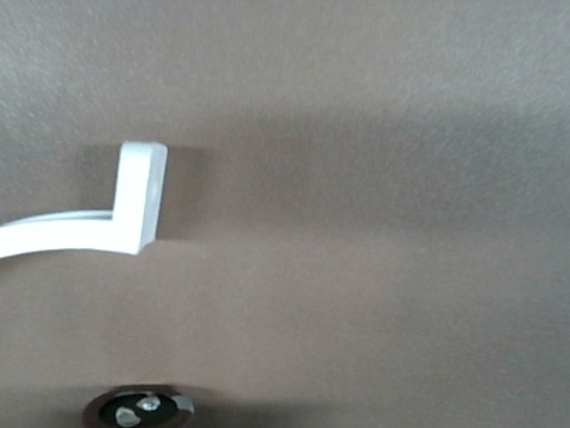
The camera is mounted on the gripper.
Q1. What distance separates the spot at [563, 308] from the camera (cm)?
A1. approximately 16.9 cm

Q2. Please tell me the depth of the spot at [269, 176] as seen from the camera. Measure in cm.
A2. approximately 15.5 cm

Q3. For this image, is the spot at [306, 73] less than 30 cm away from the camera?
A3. yes

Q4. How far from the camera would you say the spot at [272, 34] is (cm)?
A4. approximately 15.0 cm

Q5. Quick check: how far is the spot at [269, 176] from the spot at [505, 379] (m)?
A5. approximately 0.092 m

